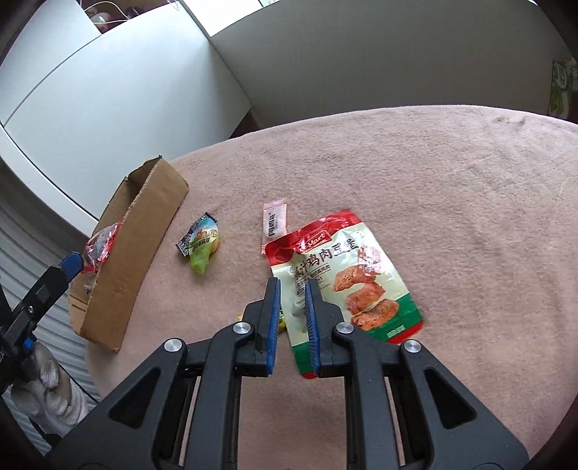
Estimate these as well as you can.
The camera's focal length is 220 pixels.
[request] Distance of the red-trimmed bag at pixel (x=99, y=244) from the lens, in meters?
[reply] 0.182m
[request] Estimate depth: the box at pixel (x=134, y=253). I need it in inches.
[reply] 8.4in
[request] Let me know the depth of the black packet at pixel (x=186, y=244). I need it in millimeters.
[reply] 212mm
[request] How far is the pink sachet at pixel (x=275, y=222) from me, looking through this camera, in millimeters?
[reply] 176mm
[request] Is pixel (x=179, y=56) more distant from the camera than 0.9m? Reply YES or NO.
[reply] NO
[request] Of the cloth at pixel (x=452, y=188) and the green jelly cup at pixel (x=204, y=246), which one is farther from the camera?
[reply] the green jelly cup
